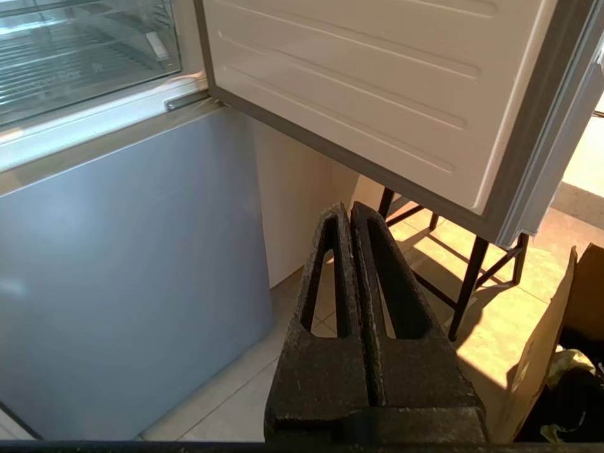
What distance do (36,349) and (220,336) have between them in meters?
0.442

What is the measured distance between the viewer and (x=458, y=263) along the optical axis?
148.2 cm

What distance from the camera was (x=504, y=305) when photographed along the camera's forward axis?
132.3 centimetres

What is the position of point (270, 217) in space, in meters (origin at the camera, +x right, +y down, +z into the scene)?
(-0.084, -0.025, 1.094)

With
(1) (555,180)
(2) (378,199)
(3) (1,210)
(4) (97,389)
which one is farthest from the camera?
(2) (378,199)

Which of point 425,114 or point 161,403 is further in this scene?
point 161,403

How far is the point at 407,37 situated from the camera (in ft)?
1.310

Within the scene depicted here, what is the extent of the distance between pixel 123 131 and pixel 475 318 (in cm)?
114.7

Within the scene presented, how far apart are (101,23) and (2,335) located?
1.679 feet

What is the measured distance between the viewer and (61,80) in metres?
0.616

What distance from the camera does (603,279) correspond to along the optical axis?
101.6 cm

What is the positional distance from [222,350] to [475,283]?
2.353 feet

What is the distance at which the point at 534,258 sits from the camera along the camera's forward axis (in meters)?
1.479

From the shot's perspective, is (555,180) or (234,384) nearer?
(555,180)

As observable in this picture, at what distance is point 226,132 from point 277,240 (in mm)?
467

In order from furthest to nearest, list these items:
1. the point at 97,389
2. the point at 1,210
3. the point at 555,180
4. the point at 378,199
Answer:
the point at 378,199, the point at 97,389, the point at 1,210, the point at 555,180

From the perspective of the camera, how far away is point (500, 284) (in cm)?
139.0

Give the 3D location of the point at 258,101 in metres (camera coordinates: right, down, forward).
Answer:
(-0.069, -0.196, 0.637)

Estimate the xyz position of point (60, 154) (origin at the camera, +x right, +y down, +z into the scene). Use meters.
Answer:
(-0.370, -0.111, 0.629)

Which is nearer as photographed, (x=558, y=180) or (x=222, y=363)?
(x=558, y=180)

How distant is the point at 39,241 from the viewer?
620mm

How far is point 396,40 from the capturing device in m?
0.411

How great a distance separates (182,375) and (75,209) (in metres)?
0.575
